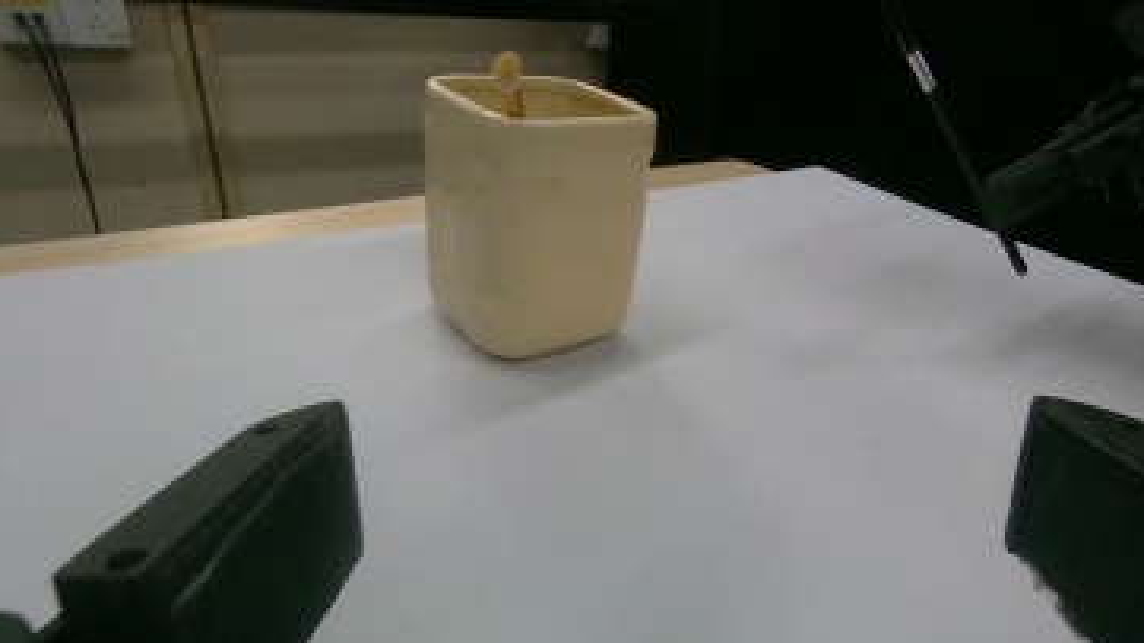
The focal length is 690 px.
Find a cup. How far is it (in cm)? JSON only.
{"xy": [537, 175], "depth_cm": 26.4}
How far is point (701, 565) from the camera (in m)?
0.228
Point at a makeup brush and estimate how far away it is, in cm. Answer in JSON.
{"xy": [508, 61], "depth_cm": 23.7}
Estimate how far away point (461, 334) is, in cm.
33.4
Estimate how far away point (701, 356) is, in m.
0.344
